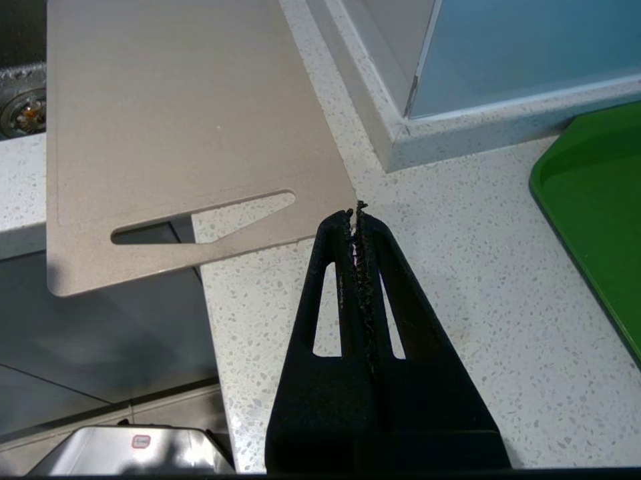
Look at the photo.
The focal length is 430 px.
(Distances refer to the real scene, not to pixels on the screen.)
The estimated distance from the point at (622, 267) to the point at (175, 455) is 0.845 m.
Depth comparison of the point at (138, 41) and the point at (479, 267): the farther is the point at (138, 41).
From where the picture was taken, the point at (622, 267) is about 0.343 m away.
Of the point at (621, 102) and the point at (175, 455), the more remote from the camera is the point at (175, 455).
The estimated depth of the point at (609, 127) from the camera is 0.378 m.
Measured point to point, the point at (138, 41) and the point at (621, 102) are 0.471 m apart.
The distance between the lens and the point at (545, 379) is 0.300 m.
